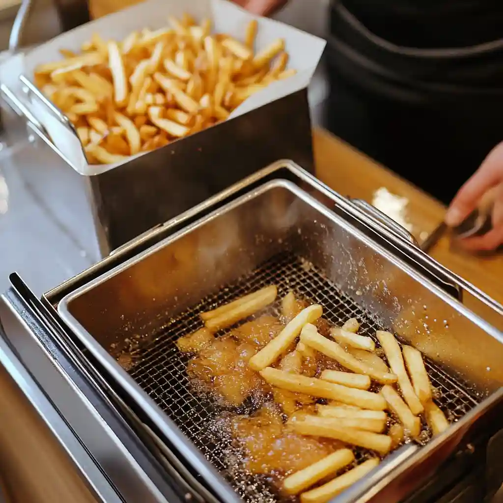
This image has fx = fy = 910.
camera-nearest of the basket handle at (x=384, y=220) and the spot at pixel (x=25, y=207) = The basket handle at (x=384, y=220).
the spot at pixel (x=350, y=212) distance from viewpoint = 837mm.
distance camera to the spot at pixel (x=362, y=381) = 745mm.
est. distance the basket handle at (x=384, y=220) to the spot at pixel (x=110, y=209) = 260mm.
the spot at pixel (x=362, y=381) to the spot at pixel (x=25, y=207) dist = 458mm.
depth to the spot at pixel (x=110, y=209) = 873mm.
